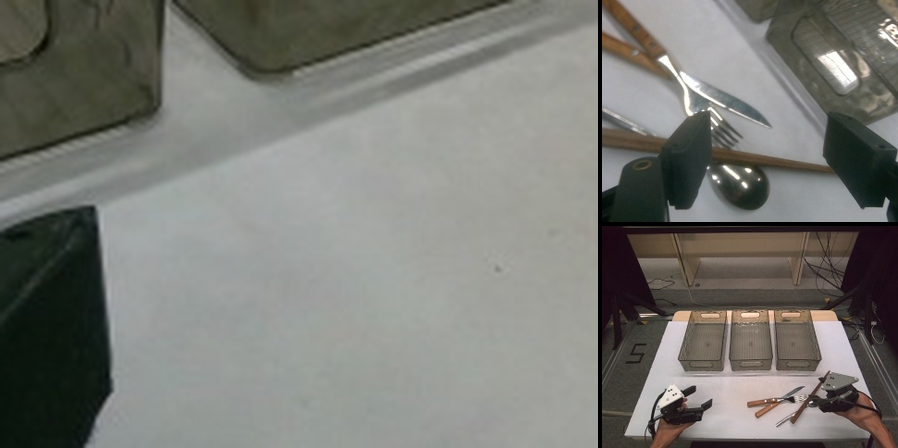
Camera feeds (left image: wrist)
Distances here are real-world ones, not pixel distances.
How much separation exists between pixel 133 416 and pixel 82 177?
0.246 ft

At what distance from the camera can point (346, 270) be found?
20.5 cm

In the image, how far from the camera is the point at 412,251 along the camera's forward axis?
0.211 m

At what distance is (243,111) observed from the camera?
0.246 m

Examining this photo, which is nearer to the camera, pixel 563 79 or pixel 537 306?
pixel 537 306

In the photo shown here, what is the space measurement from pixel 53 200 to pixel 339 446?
0.098m

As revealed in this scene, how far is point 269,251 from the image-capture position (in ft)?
0.675

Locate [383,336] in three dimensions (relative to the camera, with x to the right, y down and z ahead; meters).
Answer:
(0.020, 0.027, 0.190)

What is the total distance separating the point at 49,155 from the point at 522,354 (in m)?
0.135

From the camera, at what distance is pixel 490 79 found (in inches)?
10.89

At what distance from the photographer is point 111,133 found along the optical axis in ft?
0.758

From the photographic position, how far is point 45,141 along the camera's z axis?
21.9 cm

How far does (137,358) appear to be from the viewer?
17.9 cm

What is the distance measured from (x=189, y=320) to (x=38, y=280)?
0.110 metres

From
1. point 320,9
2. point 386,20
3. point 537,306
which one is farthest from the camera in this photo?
point 386,20

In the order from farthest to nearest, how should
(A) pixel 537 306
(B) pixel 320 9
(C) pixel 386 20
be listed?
(C) pixel 386 20 → (B) pixel 320 9 → (A) pixel 537 306

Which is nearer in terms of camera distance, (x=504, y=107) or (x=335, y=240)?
(x=335, y=240)

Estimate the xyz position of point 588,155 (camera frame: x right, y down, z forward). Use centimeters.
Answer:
(9.4, -2.2, 25.0)

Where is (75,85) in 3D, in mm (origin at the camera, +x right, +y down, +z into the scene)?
(-59, -37, 213)

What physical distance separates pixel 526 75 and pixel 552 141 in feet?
0.122

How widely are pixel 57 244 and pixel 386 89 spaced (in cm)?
19.2

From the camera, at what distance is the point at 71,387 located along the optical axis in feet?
0.282

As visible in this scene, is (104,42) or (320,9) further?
(320,9)
